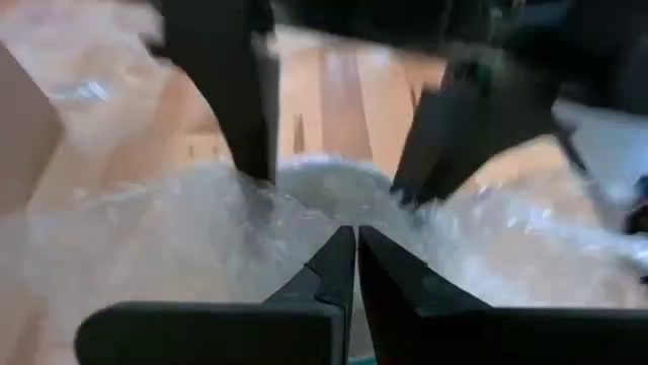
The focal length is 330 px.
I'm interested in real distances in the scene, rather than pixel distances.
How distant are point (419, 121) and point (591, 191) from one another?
0.243m

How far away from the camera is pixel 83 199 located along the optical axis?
24.9cm

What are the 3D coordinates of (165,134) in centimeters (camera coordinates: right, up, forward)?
(-14.3, 4.6, 29.0)

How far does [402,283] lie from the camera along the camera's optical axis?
6.7 cm

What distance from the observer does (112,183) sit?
0.849ft

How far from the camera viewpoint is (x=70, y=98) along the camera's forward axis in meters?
0.309

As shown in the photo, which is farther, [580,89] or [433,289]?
[580,89]

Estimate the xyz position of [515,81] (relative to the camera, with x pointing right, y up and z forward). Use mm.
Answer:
(57, 31, 98)

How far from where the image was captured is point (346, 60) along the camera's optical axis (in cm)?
36.5

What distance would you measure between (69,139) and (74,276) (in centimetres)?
13.3

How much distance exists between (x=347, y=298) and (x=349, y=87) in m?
0.302

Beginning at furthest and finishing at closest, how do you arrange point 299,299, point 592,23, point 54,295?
point 54,295, point 592,23, point 299,299

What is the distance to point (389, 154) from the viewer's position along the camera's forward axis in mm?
290

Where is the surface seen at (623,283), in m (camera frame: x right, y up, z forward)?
(0.209, -0.069, 0.229)

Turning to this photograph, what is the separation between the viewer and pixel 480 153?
0.353 feet

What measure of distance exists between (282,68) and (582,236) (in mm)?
310

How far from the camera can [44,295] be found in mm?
209

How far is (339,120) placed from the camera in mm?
311

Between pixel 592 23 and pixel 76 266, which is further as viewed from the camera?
pixel 76 266

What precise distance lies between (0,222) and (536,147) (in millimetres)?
435

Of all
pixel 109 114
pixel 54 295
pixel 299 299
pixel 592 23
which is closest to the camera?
pixel 299 299

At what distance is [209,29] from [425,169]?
0.264 ft

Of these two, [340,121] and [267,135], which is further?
[340,121]
